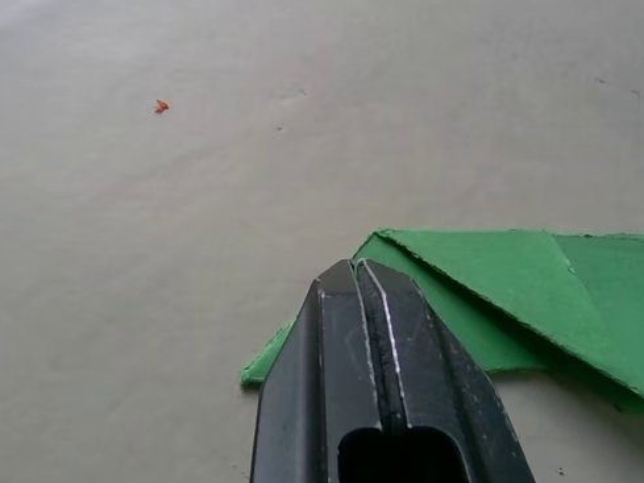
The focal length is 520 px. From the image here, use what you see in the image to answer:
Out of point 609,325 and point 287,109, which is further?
point 287,109

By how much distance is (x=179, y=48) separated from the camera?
142 millimetres

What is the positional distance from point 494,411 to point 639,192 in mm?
102

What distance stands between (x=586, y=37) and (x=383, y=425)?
0.17 meters

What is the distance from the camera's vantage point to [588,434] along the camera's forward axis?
9.7cm

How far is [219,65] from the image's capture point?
0.14 m

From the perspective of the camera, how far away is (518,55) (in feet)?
0.54

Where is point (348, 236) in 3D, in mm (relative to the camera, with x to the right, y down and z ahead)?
(6, -1, 115)

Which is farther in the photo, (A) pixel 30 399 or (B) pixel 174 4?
(B) pixel 174 4

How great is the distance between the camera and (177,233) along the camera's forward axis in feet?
0.36

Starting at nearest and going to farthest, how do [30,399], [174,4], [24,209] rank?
1. [30,399]
2. [24,209]
3. [174,4]

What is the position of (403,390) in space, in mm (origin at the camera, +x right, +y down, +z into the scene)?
(10, 18, 62)

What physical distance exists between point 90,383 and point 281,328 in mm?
35

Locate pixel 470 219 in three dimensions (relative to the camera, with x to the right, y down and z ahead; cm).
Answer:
(3.5, -0.5, 12.4)

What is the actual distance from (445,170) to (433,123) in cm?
1.7

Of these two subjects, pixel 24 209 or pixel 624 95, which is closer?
pixel 24 209

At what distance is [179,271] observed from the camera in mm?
104

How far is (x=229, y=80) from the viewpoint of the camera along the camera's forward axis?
5.44 inches

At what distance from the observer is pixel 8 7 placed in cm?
13.8

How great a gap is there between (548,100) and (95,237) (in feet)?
0.42

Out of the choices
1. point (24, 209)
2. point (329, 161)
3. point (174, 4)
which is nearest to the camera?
point (24, 209)

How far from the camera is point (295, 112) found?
135 mm

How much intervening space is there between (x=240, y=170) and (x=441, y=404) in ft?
0.25
